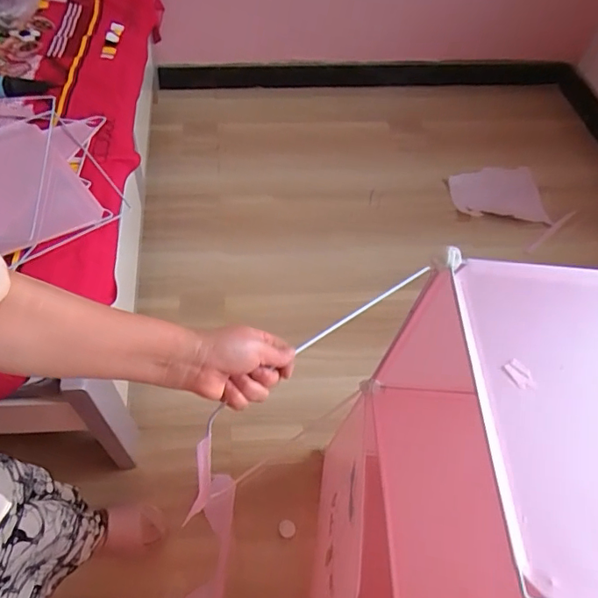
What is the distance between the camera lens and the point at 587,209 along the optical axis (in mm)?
1832

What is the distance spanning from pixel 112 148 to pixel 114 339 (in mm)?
856

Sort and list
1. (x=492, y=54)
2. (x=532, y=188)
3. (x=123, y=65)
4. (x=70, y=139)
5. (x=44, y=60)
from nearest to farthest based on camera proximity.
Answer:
(x=70, y=139) → (x=44, y=60) → (x=123, y=65) → (x=532, y=188) → (x=492, y=54)

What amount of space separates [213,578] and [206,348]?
0.859m

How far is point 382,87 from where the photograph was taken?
7.082 feet

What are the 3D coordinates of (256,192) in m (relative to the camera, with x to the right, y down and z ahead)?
(-0.161, -0.382, 1.727)

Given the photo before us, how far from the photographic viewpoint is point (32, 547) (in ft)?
1.556

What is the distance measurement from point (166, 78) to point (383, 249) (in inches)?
51.34

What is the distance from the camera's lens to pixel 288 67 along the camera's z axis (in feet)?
6.709

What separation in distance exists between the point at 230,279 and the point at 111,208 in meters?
0.574

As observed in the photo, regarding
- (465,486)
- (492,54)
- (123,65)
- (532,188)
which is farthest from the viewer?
(492,54)

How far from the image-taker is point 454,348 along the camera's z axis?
872mm

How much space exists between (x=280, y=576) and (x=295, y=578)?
32 millimetres

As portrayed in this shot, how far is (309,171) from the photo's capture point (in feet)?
5.860

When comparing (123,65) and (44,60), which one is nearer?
(44,60)

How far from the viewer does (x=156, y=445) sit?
46.57 inches

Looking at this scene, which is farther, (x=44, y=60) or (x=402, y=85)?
(x=402, y=85)

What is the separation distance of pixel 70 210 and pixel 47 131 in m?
0.267

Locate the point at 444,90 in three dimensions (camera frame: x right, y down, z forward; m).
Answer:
(0.589, -0.867, 2.095)

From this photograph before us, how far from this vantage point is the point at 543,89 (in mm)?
2037

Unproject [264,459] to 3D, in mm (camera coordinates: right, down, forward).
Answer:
(-93, 395, 1217)

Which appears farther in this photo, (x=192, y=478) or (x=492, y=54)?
(x=492, y=54)

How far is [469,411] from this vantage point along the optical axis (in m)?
0.922
